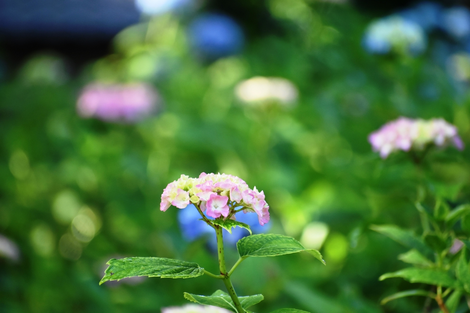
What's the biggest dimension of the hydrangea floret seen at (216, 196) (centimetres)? 10.2
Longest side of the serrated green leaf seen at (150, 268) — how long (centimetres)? 9.2
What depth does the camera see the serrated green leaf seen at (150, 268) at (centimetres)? 62.7
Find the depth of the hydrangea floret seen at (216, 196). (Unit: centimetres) 64.7
